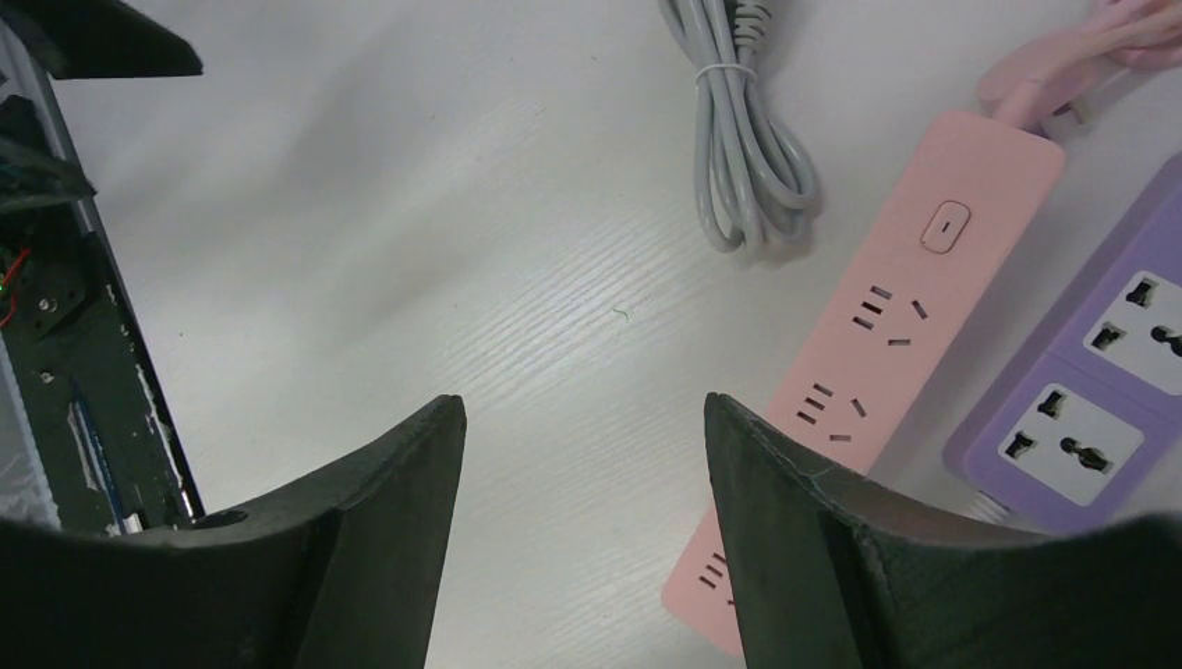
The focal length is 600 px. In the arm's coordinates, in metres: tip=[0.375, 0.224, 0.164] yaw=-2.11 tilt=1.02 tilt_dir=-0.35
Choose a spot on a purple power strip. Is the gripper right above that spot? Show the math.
Purple power strip: at (1101, 389)
Where the gripper would land: (680, 401)
Error right in the picture ≈ 0.158 m
Error up in the picture ≈ 0.004 m
Picture right, in the arm's axes = (cos(yaw), sin(yaw)) = (cos(-2.11), sin(-2.11)) = (-0.513, -0.858)
Picture up, in the arm's axes = (-sin(yaw), cos(yaw)) = (0.858, -0.513)
Move = error right × picture right + error up × picture up = 0.158 × (-0.513, -0.858) + 0.004 × (0.858, -0.513) = (-0.078, -0.138) m
New position = tip + move = (0.375, 0.224) + (-0.078, -0.138) = (0.297, 0.086) m
Length of the move = √((-0.078)² + (-0.138)²) = 0.159 m
Lined up (within 0.02 m)? 0.159 ≥ 0.02, so no
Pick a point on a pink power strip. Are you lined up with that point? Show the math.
Pink power strip: at (892, 363)
Where the gripper would land: (680, 401)
Error right in the picture ≈ 0.087 m
Error up in the picture ≈ 0.014 m
Picture right, in the arm's axes = (cos(yaw), sin(yaw)) = (cos(-2.11), sin(-2.11)) = (-0.513, -0.858)
Picture up, in the arm's axes = (-sin(yaw), cos(yaw)) = (0.858, -0.513)
Move = error right × picture right + error up × picture up = 0.087 × (-0.513, -0.858) + 0.014 × (0.858, -0.513) = (-0.033, -0.082) m
New position = tip + move = (0.375, 0.224) + (-0.033, -0.082) = (0.342, 0.142) m
Length of the move = √((-0.033)² + (-0.082)²) = 0.088 m
Lined up (within 0.02 m)? 0.088 ≥ 0.02, so no
